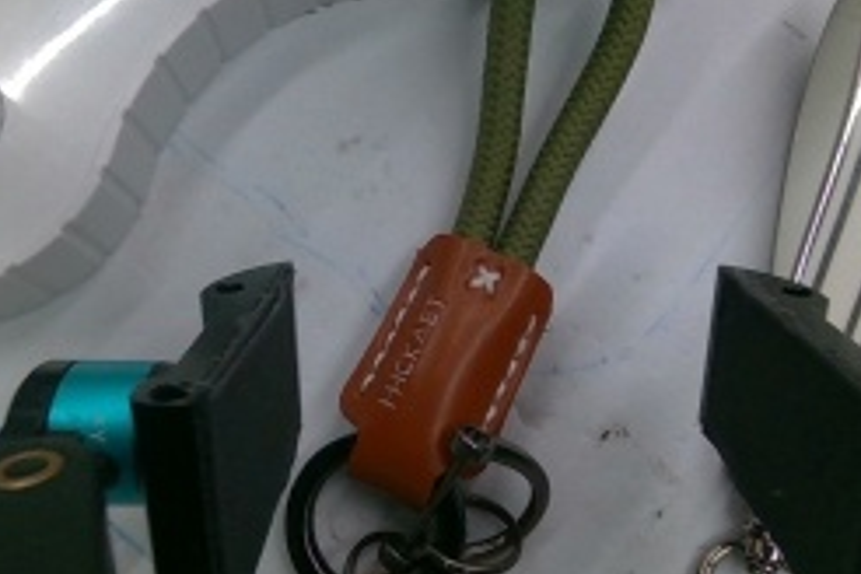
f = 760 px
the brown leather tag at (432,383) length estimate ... 1.5 inches
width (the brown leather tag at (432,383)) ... 0.9 inches
